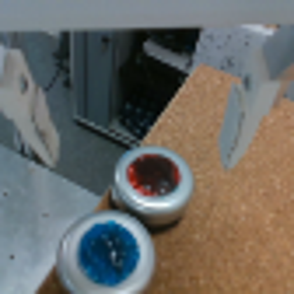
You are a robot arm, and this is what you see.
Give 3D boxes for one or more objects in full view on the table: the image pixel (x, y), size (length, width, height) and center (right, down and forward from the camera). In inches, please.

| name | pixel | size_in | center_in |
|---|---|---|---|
| silver container blue contents | [152, 183] | [2.5, 2.5, 1.6] | [0.1, 1.5, 12.3] |

